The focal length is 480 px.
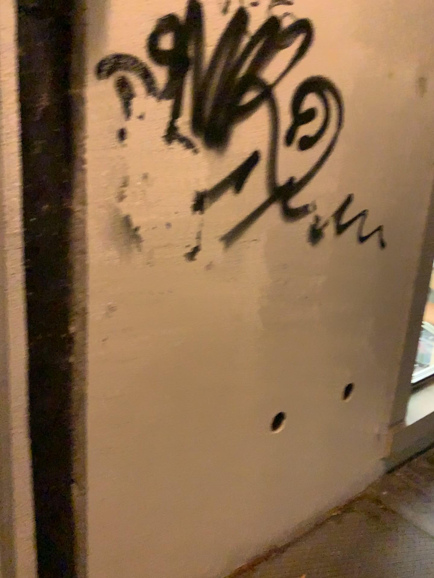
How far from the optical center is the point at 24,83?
2.76 feet

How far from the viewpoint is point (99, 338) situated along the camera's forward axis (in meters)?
1.05

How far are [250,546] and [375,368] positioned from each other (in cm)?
80

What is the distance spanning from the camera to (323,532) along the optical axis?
1.80 metres

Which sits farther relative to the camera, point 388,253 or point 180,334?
point 388,253

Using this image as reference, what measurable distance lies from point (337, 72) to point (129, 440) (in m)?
1.11

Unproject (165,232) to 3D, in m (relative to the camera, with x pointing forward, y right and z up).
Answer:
(1.08, -0.11, 0.11)

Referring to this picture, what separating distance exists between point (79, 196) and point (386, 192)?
1.10 meters

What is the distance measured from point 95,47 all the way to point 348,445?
1655mm

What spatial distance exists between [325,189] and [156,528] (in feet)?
3.46

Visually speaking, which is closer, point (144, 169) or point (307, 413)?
point (144, 169)

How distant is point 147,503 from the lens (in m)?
1.24

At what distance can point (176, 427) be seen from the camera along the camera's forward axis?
126 cm

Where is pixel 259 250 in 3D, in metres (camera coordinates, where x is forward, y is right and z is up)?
(1.30, 0.12, 0.09)

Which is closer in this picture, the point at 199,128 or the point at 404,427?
the point at 199,128

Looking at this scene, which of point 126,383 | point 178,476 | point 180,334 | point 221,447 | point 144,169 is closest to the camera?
point 144,169

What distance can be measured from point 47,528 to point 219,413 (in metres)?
0.51

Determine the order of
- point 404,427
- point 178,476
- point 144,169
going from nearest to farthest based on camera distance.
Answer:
1. point 144,169
2. point 178,476
3. point 404,427

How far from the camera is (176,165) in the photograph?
107 centimetres

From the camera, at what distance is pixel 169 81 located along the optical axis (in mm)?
1030

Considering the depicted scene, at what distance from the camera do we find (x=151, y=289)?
1.10 meters

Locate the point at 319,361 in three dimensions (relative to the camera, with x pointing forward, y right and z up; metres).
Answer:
(1.62, 0.35, -0.26)

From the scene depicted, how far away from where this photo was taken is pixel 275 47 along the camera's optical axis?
1.16 meters
